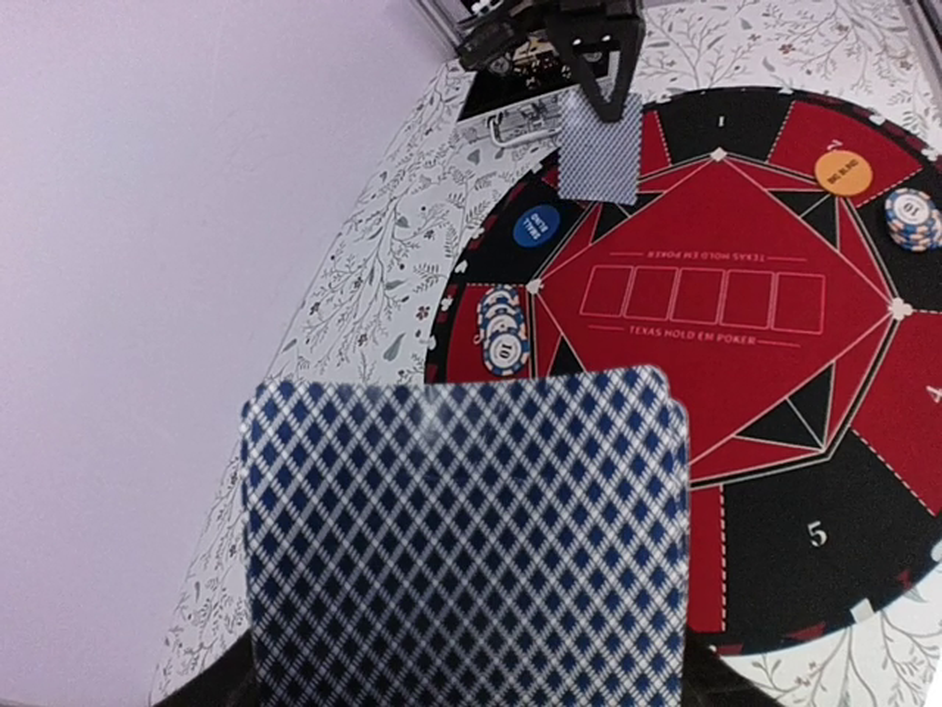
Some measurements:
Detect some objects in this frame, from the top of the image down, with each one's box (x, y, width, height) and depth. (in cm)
1. round red poker mat: [425, 88, 517, 566], 31.8 cm
2. orange big blind button: [815, 150, 58, 47], 29.7 cm
3. poker chip: [480, 286, 40, 22], 43.3 cm
4. poker chip: [480, 303, 40, 17], 42.0 cm
5. poker chip: [481, 314, 44, 26], 41.3 cm
6. poker chip: [484, 331, 46, 46], 40.1 cm

